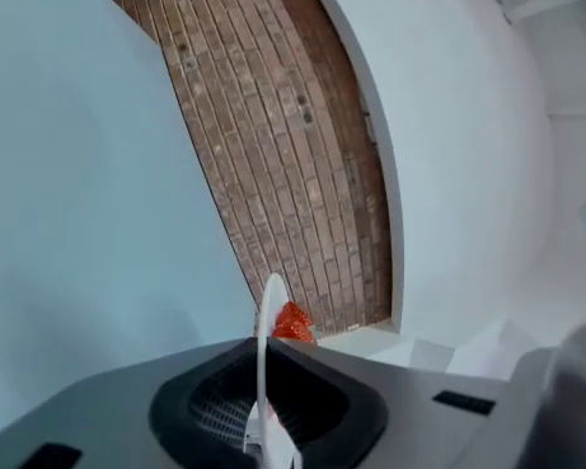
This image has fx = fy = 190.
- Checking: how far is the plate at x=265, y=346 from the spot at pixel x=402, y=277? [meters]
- 0.857 m
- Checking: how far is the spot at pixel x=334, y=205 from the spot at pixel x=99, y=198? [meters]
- 0.730 m
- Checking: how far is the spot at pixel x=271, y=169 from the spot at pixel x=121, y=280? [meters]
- 0.604 m
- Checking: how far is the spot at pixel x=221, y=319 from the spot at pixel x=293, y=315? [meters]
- 0.418 m
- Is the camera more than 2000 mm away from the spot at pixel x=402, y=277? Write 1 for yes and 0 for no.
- 0
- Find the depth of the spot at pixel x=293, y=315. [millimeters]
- 127 mm
